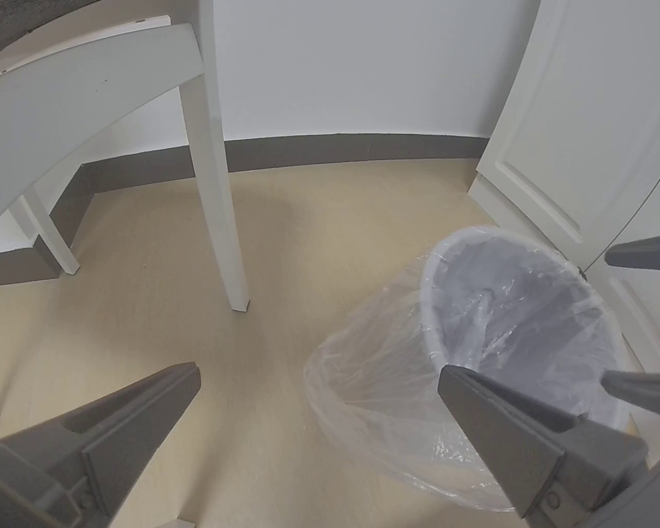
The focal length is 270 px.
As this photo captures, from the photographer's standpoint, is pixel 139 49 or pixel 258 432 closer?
pixel 139 49

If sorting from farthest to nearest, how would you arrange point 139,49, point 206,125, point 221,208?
point 221,208
point 206,125
point 139,49

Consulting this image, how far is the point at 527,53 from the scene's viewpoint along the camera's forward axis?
0.410 metres

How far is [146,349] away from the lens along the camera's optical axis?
13.76 inches

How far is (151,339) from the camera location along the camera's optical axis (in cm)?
36.2

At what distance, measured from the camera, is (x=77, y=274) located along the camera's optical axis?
0.398 metres

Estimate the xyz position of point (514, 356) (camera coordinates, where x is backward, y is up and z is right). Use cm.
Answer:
(-27.8, -11.5, 22.3)

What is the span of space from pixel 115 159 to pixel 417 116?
85.9cm

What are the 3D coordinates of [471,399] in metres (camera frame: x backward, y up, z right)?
(-0.072, -0.042, 0.043)

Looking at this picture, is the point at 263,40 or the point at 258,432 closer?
the point at 258,432

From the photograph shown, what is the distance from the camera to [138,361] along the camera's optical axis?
336 mm

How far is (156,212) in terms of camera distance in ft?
1.757

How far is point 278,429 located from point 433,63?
35.29 inches

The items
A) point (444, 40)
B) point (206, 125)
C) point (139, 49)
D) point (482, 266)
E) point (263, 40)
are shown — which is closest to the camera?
point (139, 49)

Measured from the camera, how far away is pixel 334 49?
505 mm

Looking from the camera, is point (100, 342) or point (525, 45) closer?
point (100, 342)

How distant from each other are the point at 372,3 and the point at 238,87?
373mm

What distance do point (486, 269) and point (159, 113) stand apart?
0.703 m

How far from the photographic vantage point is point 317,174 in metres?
0.712

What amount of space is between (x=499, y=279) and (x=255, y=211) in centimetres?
49.3

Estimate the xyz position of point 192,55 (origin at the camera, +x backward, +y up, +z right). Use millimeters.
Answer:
(-136, 143, -95)

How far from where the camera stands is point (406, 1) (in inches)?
17.44

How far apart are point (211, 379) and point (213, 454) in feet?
0.339
